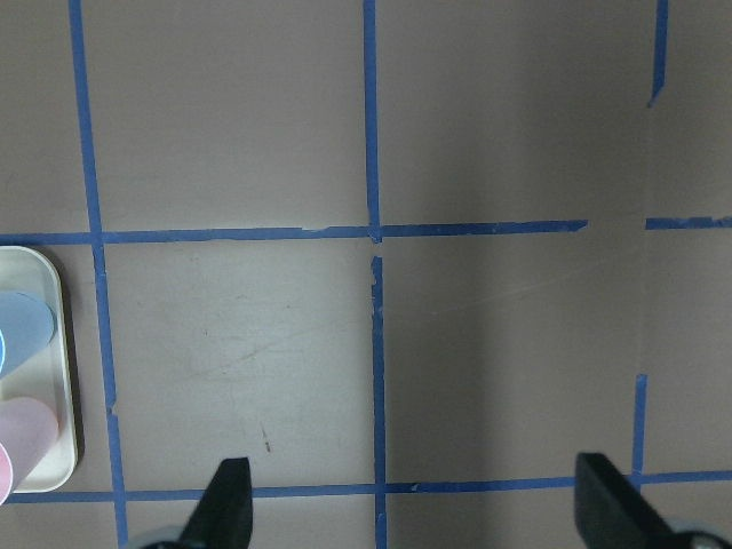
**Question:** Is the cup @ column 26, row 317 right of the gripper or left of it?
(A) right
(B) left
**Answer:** (B) left

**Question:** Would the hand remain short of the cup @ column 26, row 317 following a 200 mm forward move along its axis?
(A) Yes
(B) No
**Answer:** (A) Yes

